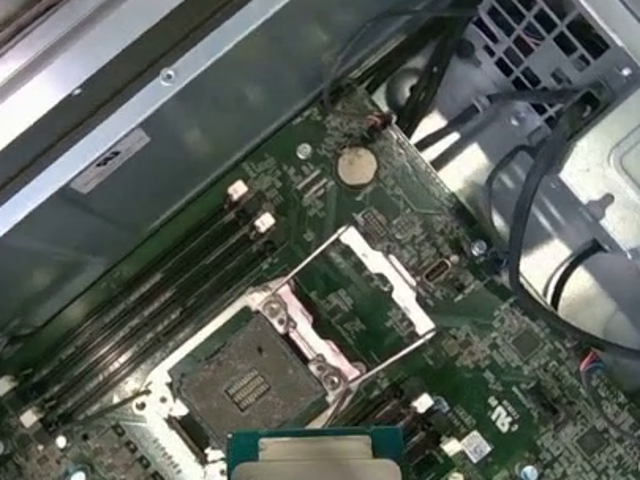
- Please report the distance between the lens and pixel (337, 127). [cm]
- ~32.6 centimetres
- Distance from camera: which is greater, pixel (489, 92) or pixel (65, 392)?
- pixel (489, 92)
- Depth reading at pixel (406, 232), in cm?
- ~32.2 centimetres
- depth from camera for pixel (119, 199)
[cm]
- ~24.6 centimetres
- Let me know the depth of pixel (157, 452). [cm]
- ~30.4 centimetres
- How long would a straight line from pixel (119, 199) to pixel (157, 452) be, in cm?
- ~13.5 centimetres
